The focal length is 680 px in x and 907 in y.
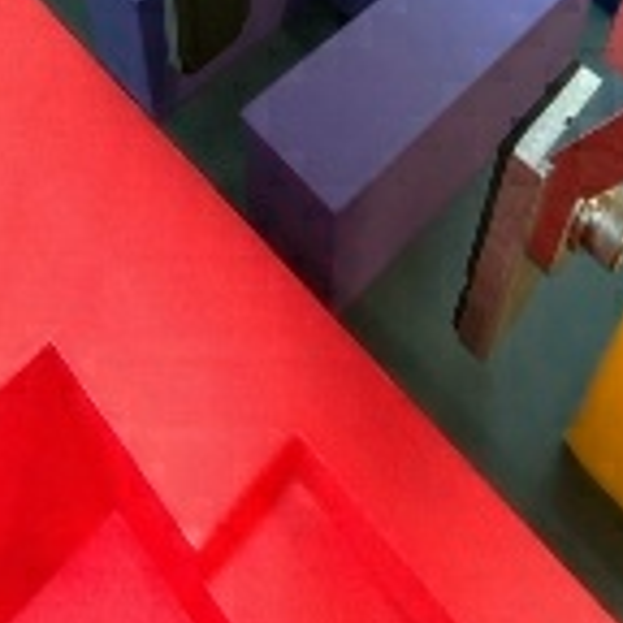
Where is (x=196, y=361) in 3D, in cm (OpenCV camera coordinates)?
(-1.6, 0.5, 9.2)

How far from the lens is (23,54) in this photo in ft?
0.385

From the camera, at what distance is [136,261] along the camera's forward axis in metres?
0.099

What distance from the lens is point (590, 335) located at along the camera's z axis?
0.526 feet

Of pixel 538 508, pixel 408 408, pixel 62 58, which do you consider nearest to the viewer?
pixel 408 408

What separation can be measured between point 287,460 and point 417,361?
71mm

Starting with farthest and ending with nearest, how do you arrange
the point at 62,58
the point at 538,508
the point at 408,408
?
the point at 538,508 > the point at 62,58 > the point at 408,408

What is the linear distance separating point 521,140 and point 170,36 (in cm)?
8.7

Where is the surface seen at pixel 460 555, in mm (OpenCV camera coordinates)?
(18, 22, 81)

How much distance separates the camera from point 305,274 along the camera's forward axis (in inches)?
6.17

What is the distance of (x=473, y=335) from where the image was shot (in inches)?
4.85

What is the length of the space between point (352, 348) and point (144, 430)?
29mm

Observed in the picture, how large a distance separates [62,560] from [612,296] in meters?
0.131

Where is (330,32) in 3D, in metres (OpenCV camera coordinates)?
(0.006, -0.064, 0.205)

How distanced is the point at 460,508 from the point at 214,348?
36 mm

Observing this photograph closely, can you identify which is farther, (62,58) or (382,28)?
(382,28)

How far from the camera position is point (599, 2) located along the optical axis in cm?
21.4

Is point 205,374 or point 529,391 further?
point 529,391

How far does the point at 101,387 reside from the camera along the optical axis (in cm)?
9.0

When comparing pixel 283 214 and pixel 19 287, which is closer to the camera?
pixel 19 287

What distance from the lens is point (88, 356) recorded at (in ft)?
0.301

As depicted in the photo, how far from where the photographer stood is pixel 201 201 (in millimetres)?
104
